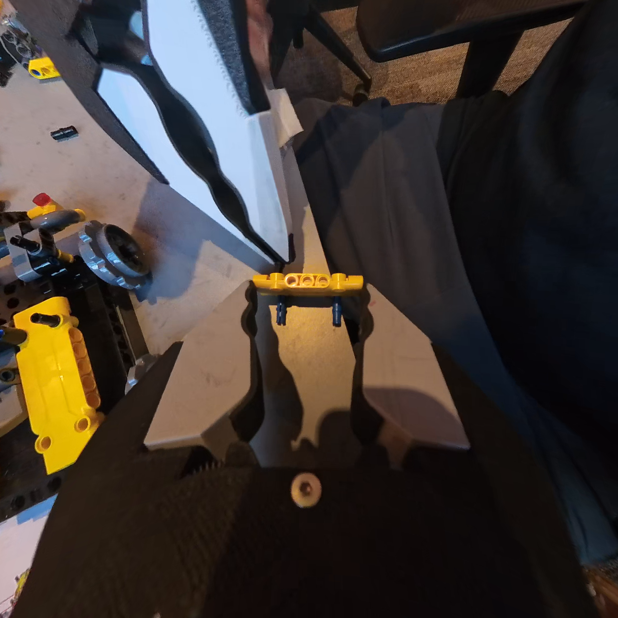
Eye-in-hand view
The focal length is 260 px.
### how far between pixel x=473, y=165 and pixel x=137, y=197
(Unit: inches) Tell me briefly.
Around 10.4 inches.

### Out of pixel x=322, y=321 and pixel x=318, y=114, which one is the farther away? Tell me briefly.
Pixel x=318, y=114 is further.

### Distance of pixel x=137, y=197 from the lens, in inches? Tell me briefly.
6.9 inches or so.

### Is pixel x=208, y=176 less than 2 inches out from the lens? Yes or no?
no

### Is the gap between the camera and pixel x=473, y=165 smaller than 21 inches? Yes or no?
yes

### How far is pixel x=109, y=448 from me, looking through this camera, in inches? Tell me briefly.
Maybe 2.4 inches.

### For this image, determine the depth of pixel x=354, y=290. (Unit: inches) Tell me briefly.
That's 5.3 inches.

